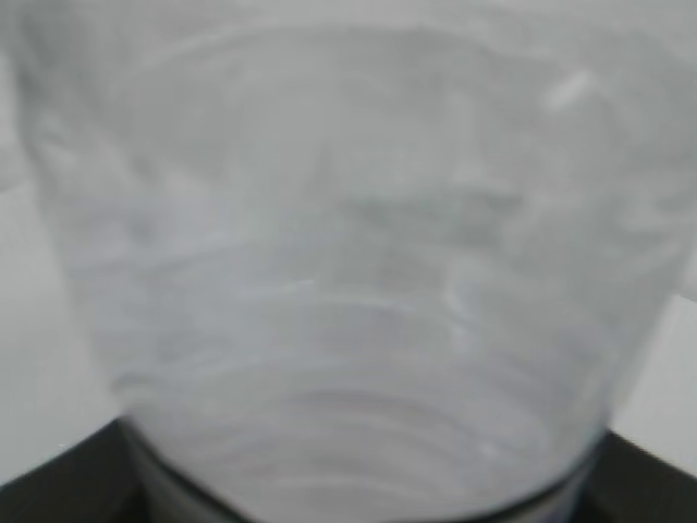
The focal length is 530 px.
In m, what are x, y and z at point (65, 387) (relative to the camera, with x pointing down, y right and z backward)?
(0.076, -0.150, -0.283)

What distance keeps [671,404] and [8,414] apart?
352 mm

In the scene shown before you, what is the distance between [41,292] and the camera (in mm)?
345

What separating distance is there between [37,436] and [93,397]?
3.0 cm

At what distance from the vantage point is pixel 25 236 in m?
0.395

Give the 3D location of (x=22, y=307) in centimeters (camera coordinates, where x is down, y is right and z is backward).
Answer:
(4.1, -20.3, -33.2)

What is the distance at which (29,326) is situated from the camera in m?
0.319

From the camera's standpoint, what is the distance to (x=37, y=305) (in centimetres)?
33.5

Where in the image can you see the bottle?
[359, 274]

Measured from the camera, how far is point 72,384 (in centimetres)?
28.5

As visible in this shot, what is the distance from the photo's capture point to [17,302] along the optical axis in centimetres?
33.6

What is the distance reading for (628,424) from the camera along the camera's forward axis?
291mm

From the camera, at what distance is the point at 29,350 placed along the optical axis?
30.3cm
